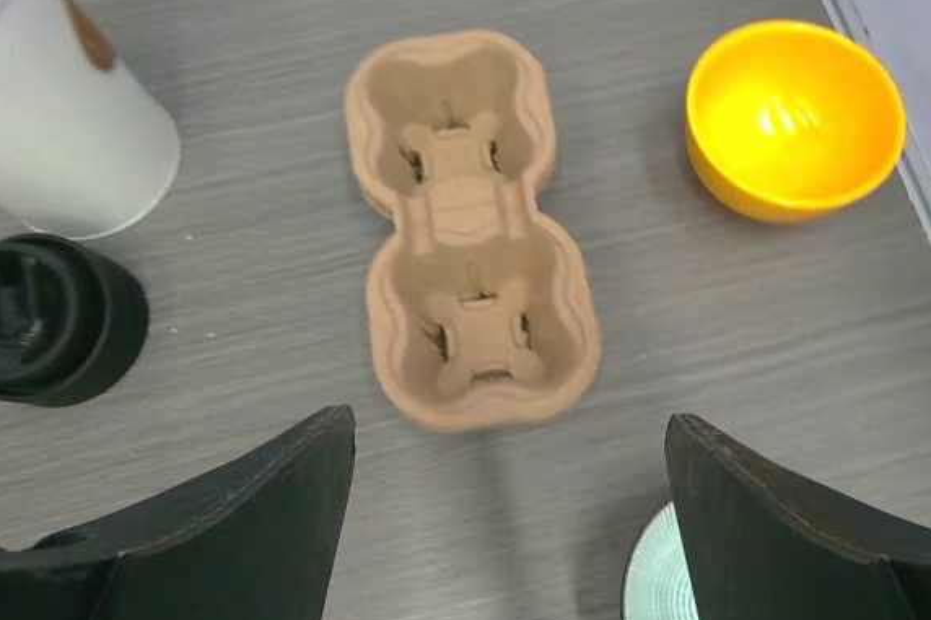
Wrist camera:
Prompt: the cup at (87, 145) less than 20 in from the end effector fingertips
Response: yep

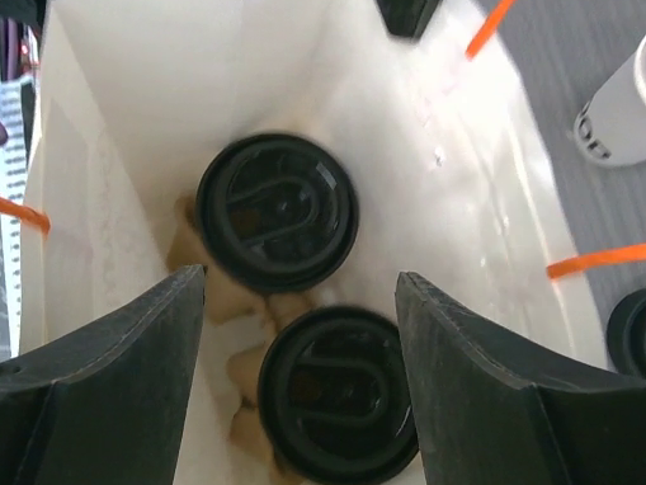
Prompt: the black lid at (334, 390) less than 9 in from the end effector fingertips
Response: yep

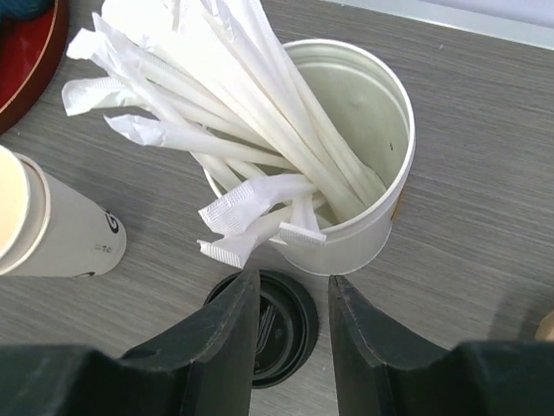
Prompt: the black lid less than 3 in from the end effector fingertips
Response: nope

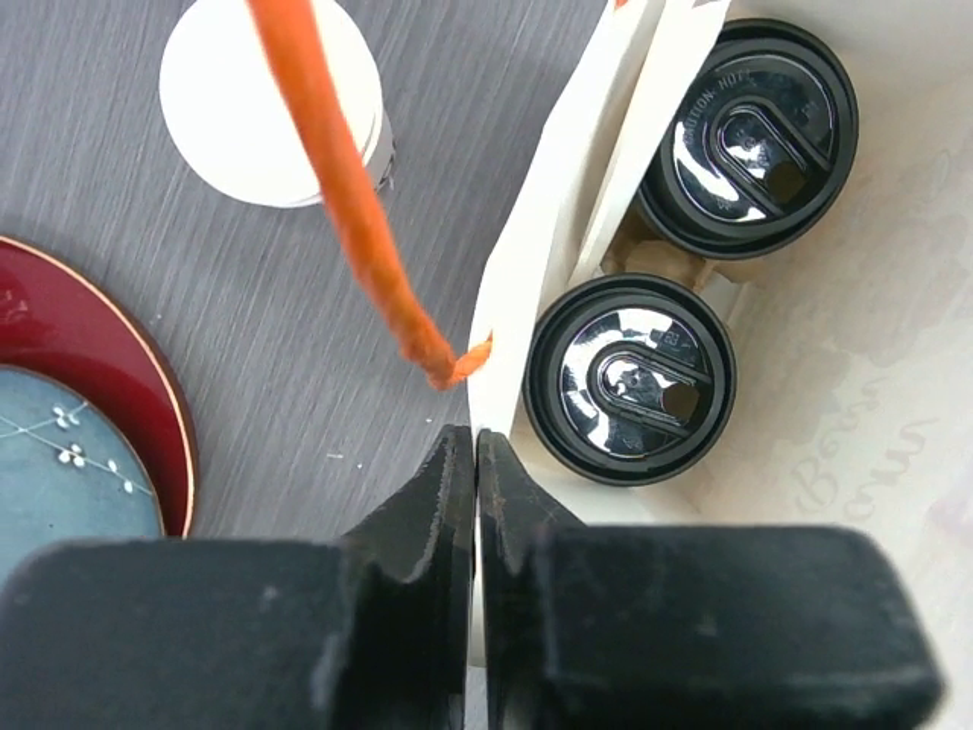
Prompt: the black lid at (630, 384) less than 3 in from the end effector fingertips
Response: nope

